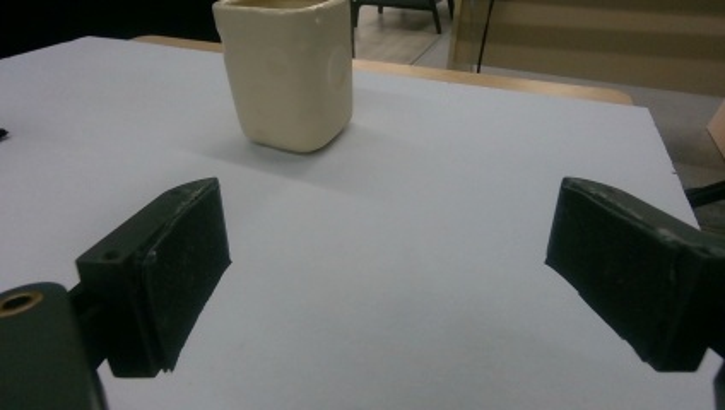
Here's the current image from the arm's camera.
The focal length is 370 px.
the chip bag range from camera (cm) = no chip bag in view
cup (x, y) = <286, 74>
